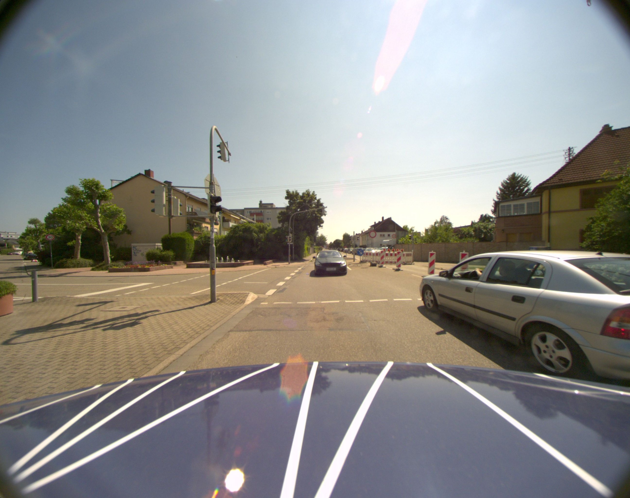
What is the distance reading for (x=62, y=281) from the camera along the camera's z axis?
1401 centimetres

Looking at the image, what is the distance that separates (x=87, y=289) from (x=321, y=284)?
1131 centimetres

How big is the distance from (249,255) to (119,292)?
20.7 meters

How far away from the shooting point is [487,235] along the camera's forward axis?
126 feet

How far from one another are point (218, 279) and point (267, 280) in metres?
3.28

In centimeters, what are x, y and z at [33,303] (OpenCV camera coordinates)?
(-980, 181, 766)

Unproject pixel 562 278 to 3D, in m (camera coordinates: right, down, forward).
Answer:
(2.76, 0.30, 2.48)

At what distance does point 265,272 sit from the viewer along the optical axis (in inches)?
642

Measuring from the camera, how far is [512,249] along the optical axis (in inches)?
772

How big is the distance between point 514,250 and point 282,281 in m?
20.9

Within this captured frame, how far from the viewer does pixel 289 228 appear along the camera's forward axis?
95.4 feet

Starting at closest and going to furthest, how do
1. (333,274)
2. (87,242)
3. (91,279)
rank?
(333,274) < (91,279) < (87,242)

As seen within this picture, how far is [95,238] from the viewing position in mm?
27648

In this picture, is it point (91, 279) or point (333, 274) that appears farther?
point (91, 279)

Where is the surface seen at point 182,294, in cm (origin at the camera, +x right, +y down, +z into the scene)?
(-534, 173, 885)

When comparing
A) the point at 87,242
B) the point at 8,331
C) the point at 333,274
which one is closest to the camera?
the point at 8,331

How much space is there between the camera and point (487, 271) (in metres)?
3.88

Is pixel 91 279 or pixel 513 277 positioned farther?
pixel 91 279

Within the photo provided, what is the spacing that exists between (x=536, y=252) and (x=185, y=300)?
21.5 meters

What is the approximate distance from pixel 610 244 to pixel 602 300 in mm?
15133

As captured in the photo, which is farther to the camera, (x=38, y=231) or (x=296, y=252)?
(x=38, y=231)

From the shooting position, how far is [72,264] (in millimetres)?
22918

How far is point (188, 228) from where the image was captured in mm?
31097
